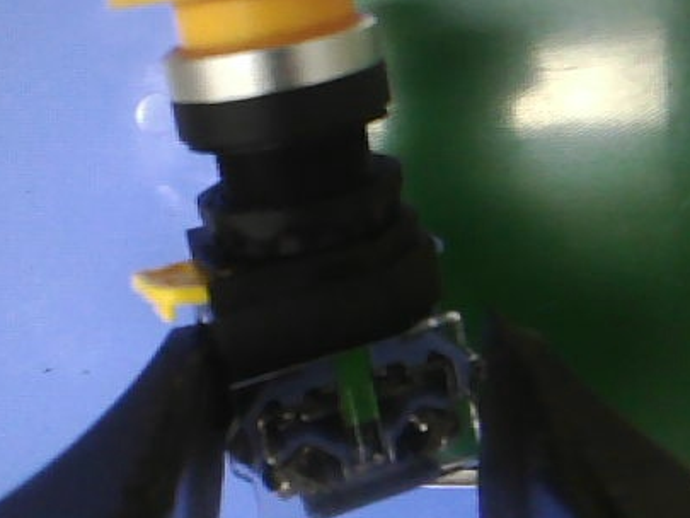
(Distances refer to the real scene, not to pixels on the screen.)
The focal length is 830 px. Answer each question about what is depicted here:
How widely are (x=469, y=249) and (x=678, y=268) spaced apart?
0.052m

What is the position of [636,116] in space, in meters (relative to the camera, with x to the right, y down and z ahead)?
(0.073, -0.035, 0.206)

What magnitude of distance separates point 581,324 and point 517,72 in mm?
68

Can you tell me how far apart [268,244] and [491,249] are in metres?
0.117

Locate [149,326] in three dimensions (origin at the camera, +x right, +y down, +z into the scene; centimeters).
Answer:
(-7.4, 2.5, 31.8)

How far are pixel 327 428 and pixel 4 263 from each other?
0.775ft

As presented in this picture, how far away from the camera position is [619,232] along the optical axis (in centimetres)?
21.3

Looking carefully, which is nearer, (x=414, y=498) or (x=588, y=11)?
(x=588, y=11)

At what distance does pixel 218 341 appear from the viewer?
11.4 centimetres

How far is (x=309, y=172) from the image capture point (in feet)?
0.365

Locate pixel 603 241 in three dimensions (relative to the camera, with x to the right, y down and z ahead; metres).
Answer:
(0.066, -0.005, 0.214)

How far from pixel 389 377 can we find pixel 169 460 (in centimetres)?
4.1

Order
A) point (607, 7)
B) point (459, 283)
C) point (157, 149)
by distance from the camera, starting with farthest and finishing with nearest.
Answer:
point (157, 149) → point (459, 283) → point (607, 7)

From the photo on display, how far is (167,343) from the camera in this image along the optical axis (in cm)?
11.5

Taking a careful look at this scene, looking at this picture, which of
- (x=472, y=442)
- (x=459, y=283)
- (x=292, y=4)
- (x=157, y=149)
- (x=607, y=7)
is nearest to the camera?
(x=292, y=4)

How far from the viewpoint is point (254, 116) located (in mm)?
107

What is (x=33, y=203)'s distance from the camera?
0.313 meters

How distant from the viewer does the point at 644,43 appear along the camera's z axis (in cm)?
20.2

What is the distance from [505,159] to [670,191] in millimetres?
41

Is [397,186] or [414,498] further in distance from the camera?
[414,498]

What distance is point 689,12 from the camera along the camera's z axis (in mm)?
199

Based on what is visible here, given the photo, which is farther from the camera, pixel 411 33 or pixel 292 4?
pixel 411 33

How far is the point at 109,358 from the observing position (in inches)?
12.67
